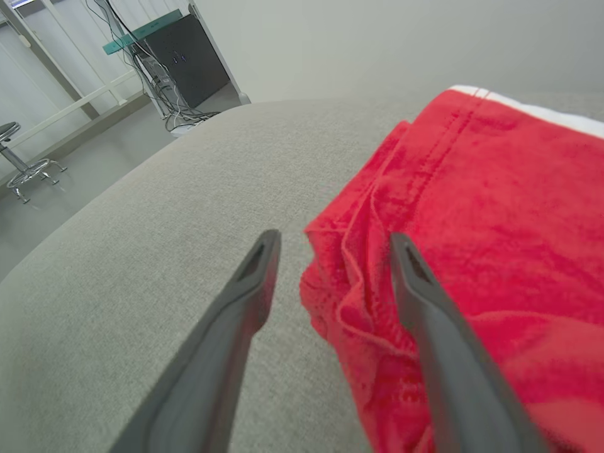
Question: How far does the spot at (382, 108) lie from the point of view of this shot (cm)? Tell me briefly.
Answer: The camera sees the spot at (382, 108) at a depth of 33.4 cm.

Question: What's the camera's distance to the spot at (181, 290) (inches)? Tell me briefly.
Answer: From the viewpoint of this photo, the spot at (181, 290) is 9.0 in away.

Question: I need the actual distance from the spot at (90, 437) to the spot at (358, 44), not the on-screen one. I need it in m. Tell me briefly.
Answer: Taking depth into account, the spot at (90, 437) and the spot at (358, 44) are 0.726 m apart.

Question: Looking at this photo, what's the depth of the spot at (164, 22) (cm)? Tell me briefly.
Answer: The spot at (164, 22) sits 181.6 cm from the camera.

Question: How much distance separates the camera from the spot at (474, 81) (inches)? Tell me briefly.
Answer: The distance from the camera to the spot at (474, 81) is 20.9 in.

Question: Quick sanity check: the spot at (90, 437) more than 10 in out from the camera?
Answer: No

